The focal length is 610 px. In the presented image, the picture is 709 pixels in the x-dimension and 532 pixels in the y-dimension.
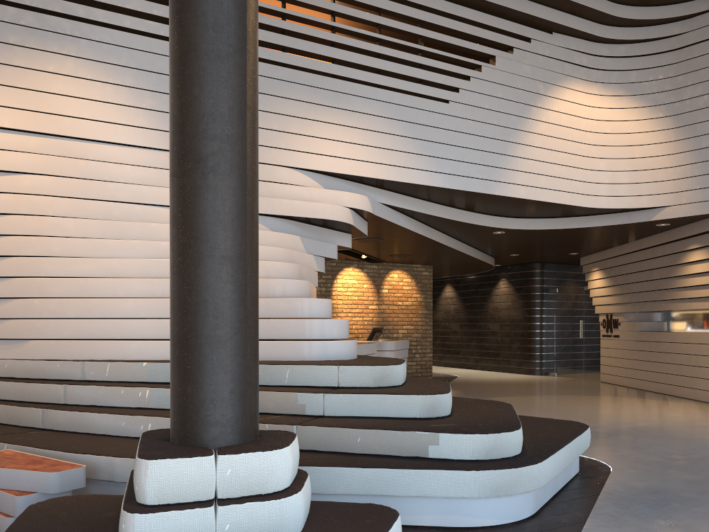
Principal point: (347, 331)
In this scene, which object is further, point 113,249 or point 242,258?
point 113,249

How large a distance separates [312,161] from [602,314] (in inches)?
339

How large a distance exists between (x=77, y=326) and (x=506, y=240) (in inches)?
303

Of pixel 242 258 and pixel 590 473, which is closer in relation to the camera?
pixel 242 258

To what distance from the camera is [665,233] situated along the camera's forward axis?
982 centimetres

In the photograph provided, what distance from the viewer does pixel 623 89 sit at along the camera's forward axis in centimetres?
877

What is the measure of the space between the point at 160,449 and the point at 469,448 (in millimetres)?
1975

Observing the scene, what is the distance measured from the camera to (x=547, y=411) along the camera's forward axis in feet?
27.8

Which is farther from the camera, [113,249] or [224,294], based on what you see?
[113,249]

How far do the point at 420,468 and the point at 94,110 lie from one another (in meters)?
4.37

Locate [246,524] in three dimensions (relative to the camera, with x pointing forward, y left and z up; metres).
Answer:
(2.31, 0.38, -0.73)

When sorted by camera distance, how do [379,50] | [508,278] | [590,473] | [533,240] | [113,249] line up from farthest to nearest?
1. [508,278]
2. [533,240]
3. [379,50]
4. [113,249]
5. [590,473]

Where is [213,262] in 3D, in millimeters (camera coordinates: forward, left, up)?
(2465, 540, 282)

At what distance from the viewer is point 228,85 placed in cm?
248

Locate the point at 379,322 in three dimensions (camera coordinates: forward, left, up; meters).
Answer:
(12.93, -0.67, 0.20)

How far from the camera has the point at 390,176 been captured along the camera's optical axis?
7082 millimetres

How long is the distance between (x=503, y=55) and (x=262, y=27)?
333 centimetres

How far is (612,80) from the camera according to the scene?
8773 millimetres

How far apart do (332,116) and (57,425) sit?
4.22 metres

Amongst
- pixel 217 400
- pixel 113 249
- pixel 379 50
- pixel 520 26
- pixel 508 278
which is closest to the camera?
pixel 217 400

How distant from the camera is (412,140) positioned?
7.23 m

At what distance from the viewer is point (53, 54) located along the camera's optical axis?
17.6 feet

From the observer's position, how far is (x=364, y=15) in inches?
273
